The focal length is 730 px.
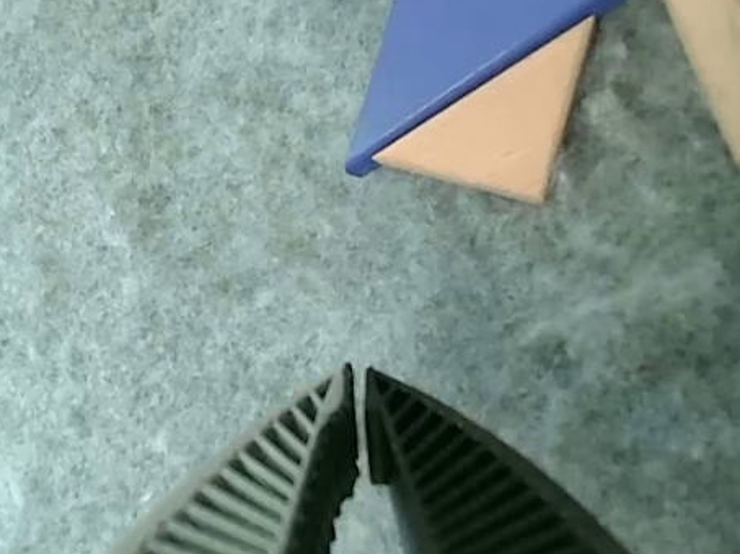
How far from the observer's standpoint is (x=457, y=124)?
0.139 m

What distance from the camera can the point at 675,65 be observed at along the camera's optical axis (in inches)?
5.03

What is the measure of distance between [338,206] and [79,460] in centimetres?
9.6

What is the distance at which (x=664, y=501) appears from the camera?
0.125 m

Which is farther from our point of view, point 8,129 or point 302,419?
point 8,129

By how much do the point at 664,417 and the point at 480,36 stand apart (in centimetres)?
7.7

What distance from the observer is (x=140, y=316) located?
0.185 m

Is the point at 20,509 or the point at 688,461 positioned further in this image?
the point at 20,509

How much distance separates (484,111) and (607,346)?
0.049 metres

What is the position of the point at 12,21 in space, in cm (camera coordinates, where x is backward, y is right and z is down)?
(-21.6, -10.1, -7.2)

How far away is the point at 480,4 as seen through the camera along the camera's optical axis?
138 millimetres

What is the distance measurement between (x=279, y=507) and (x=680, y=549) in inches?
2.87

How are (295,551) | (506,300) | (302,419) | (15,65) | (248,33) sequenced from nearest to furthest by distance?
(295,551) → (302,419) → (506,300) → (248,33) → (15,65)

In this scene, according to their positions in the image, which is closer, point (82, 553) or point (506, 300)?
point (506, 300)

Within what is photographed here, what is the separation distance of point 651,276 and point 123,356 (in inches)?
5.02

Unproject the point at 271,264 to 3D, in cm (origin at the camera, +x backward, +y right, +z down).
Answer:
(-16.8, -2.2, -0.3)

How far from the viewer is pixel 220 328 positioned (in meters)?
0.173

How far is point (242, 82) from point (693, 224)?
10.6cm

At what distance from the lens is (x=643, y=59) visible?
130 mm

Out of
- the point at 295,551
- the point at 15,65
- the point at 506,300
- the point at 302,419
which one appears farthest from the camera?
the point at 15,65

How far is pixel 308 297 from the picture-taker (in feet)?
0.532

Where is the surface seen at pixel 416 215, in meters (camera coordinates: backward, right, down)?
(-0.151, 0.010, -0.013)

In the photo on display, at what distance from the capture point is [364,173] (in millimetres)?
154
